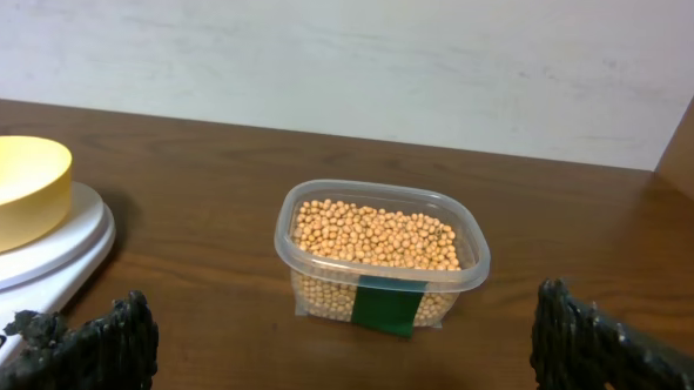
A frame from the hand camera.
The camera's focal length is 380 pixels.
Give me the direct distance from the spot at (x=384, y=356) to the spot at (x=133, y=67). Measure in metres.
about 0.540m
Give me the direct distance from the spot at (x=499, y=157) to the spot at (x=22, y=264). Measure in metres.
about 0.610m
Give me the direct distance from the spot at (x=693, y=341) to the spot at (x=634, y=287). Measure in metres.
about 0.063m
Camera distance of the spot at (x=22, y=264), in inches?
about 10.3in
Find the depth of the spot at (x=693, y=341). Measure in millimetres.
about 337mm
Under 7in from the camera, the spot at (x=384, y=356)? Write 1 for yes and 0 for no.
0
